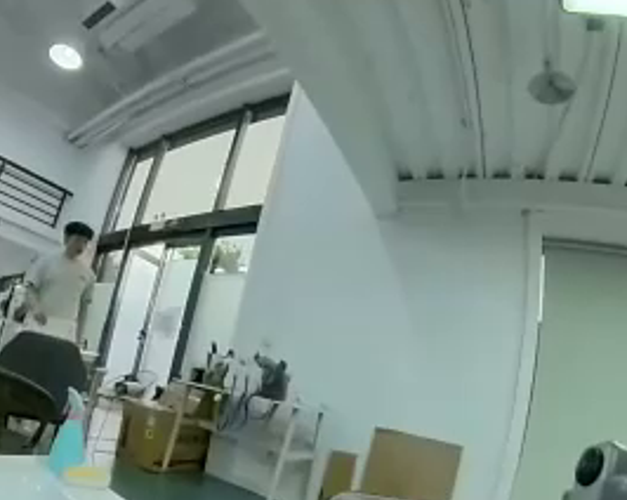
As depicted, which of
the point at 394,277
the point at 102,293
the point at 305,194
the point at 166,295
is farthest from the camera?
the point at 102,293

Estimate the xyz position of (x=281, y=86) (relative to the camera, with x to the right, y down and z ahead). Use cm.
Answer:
(-35.7, -210.7, 467.6)

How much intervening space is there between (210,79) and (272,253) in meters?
3.04

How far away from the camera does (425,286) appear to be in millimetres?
2629

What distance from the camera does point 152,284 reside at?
4.39 metres

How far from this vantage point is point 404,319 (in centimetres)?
257.7

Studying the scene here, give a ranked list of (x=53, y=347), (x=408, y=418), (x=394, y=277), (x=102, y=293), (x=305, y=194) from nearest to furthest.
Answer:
(x=53, y=347), (x=408, y=418), (x=394, y=277), (x=305, y=194), (x=102, y=293)

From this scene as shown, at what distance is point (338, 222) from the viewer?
3183 millimetres

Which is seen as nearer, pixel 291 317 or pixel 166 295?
pixel 291 317

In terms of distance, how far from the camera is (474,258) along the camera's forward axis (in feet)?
8.49

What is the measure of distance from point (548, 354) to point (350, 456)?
155.2 cm

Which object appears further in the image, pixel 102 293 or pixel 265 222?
pixel 102 293

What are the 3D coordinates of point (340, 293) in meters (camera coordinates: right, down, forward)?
(0.219, 0.338, 2.867)

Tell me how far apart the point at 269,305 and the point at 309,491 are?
63.12 inches

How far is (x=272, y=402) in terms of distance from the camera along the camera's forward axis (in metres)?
1.97

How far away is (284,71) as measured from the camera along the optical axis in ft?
14.66

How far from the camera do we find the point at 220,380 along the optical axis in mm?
2141

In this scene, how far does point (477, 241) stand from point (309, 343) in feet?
4.84

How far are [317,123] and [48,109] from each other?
495.1cm

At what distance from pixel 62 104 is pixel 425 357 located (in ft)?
22.29

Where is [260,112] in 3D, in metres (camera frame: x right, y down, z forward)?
(-0.658, -1.856, 4.877)

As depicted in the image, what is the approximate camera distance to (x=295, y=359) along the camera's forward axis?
274.7cm

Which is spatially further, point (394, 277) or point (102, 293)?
point (102, 293)
